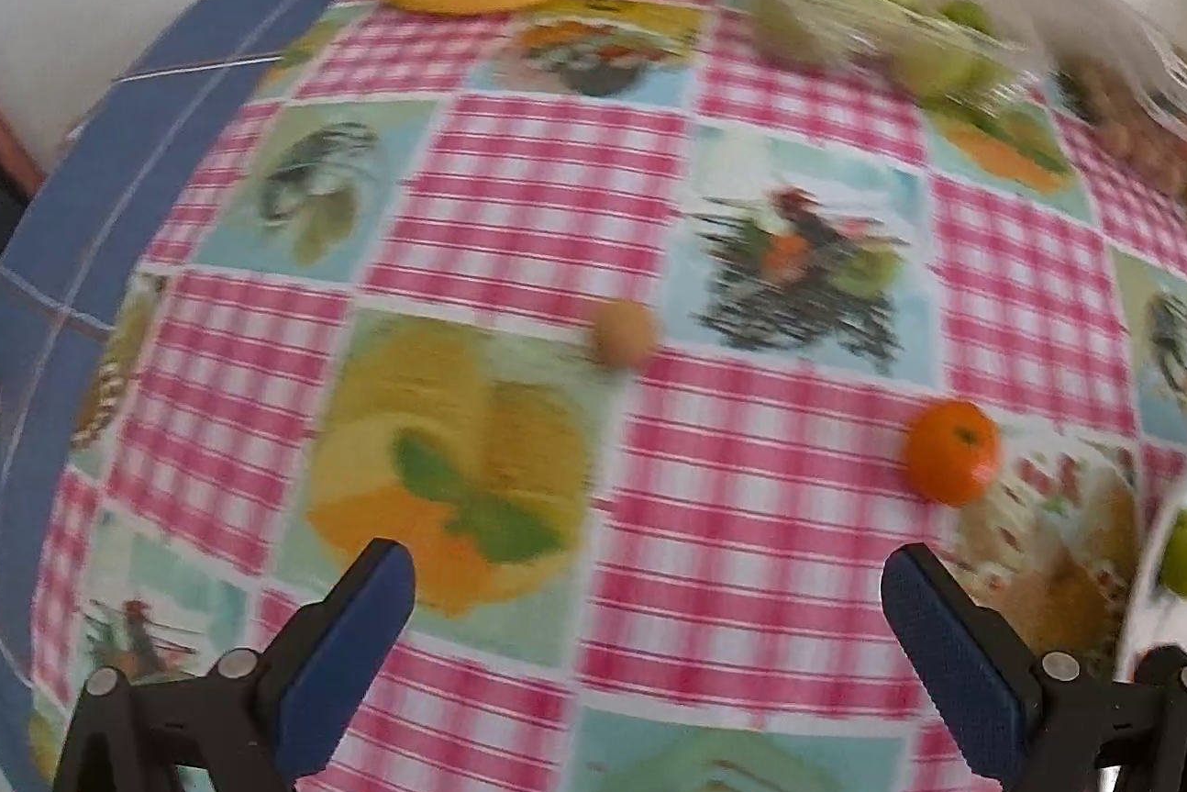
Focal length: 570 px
(1) Which way would a fan aimed from the small brown fruit at (x=624, y=334) at the tangerine at (x=954, y=451) push the air, left or right as seen by the camera?
Solution: right
(2) Imagine showing someone this image flipped left-to-right; which object would they see farther right, the small brown fruit at (x=624, y=334) or the tangerine at (x=954, y=451)?
Solution: the small brown fruit
